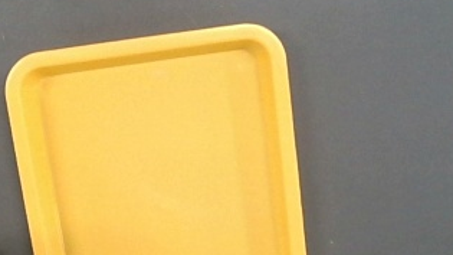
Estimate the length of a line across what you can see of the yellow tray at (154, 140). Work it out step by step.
Physical size ≈ 26.4 cm
Opposite edges: (29, 221), (298, 184)
Size in the image = √((298 - 29)² + (221 - 184)²) = 272 px
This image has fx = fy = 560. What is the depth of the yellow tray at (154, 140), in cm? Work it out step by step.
Depth = focal length · physical size / size in the image = 560 · 26.4 / 272 = 54.4 cm
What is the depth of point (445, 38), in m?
0.542
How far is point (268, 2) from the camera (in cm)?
54.0
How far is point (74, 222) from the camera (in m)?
0.570
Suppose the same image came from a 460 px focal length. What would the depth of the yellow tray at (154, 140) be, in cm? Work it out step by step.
Depth = focal length · physical size / size in the image = 460 · 26.4 / 272 = 44.6 cm
